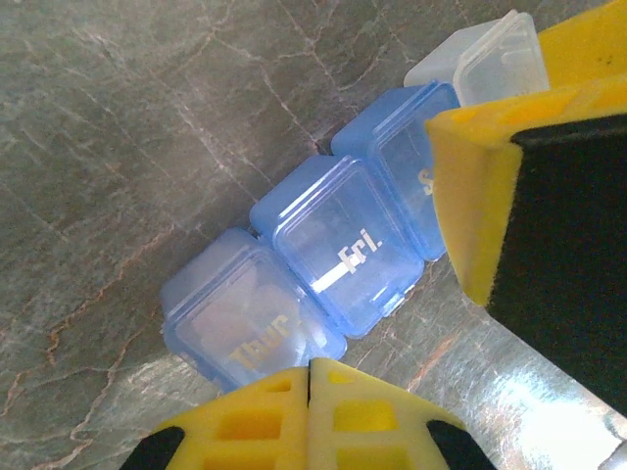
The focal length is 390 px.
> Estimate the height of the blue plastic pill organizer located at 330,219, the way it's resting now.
2.3 cm.
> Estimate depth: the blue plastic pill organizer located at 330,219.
8.4 cm.
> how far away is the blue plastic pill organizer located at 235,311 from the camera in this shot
8.1 cm.
